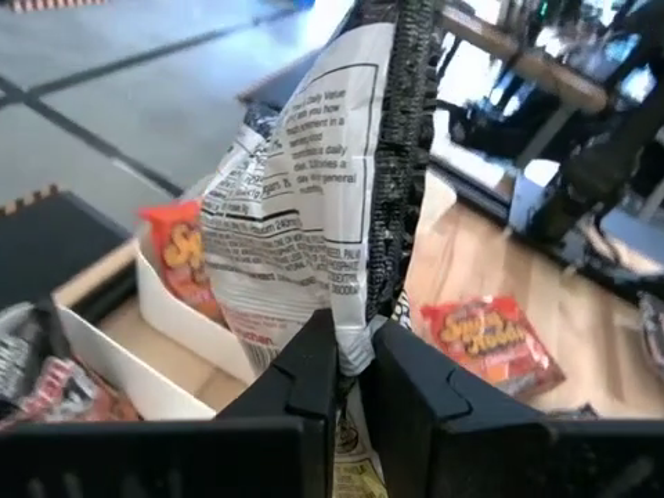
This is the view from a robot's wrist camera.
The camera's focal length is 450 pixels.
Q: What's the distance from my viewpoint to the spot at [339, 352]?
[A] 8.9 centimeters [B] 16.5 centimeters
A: A
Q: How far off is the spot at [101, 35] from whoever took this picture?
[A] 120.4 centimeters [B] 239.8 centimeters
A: B
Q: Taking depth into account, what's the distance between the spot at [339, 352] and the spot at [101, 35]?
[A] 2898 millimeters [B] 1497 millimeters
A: A
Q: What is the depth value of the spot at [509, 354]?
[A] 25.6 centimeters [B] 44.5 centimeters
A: B
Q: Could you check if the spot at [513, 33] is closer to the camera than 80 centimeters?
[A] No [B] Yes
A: A
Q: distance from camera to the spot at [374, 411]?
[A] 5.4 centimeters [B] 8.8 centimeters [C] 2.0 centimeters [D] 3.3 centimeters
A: B
